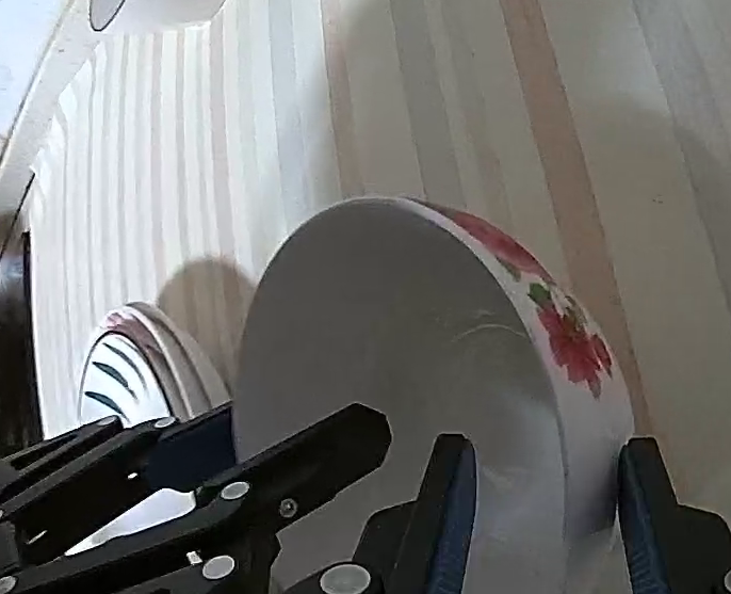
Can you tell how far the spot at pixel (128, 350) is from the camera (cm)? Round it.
approximately 29 cm
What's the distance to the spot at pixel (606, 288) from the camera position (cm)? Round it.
approximately 16 cm
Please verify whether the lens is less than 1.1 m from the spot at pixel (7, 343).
yes
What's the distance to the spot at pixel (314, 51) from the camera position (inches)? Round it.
approximately 10 in
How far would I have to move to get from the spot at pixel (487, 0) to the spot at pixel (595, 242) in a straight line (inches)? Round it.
approximately 3 in
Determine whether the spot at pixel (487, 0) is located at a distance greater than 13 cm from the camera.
yes
